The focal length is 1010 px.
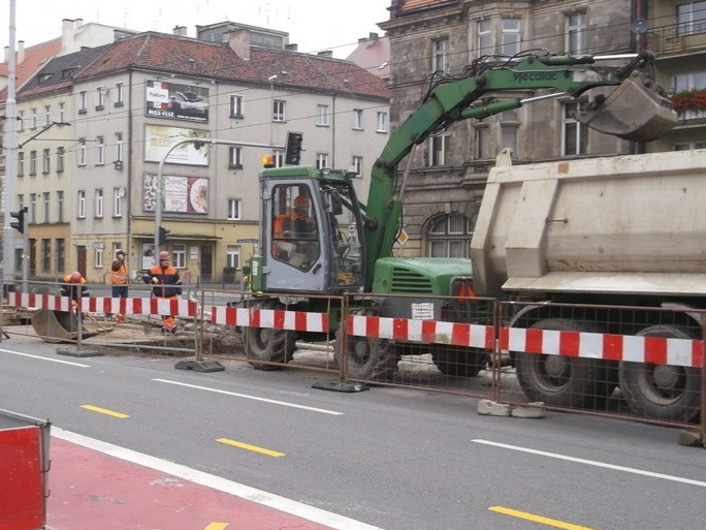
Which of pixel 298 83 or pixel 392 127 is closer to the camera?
pixel 392 127

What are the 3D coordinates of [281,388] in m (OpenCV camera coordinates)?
(-0.99, 1.70, 13.87)

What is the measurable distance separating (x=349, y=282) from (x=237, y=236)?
4638cm

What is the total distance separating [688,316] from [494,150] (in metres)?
27.0

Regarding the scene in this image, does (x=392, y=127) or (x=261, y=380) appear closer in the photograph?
(x=261, y=380)

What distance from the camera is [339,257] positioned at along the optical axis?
15454 millimetres

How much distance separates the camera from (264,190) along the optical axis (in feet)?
52.1

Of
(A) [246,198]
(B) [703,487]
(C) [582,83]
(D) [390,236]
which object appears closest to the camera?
(B) [703,487]

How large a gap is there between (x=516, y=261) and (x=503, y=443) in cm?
332

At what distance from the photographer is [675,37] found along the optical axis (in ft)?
110

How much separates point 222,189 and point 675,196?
51.4 meters

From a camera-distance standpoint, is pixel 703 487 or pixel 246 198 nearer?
pixel 703 487

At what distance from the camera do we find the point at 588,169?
1192cm

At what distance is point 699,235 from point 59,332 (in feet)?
42.5

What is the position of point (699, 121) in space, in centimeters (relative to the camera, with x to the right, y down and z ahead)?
(1106, -458, 3221)

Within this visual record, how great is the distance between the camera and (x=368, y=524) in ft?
22.2

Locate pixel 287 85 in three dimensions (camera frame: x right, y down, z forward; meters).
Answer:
(-4.08, -11.19, 62.91)

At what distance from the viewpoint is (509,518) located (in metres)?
6.98

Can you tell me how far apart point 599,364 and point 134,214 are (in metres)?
49.5

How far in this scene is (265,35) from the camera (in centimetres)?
7005

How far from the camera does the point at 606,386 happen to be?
1145 cm

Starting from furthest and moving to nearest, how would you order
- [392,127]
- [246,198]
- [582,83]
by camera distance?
[246,198] > [392,127] > [582,83]

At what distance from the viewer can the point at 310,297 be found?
15.4 meters
